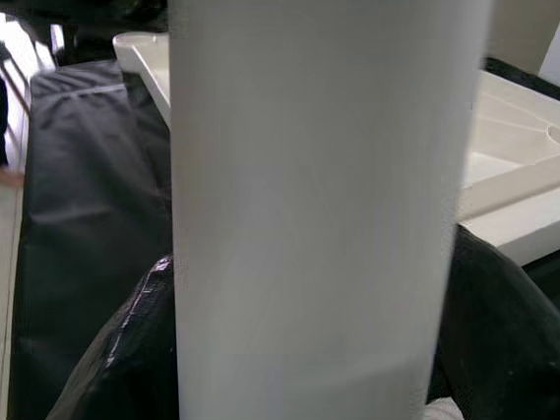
measured depth of the surface at (36, 253): 11.5 in
the surface at (172, 336) camera distance: 2.4 in
camera depth of the surface at (505, 318): 2.4 in
less depth (the surface at (376, 379) vs the surface at (104, 85)): the surface at (376, 379)
camera proximity the surface at (38, 258) vs the surface at (164, 313): the surface at (164, 313)
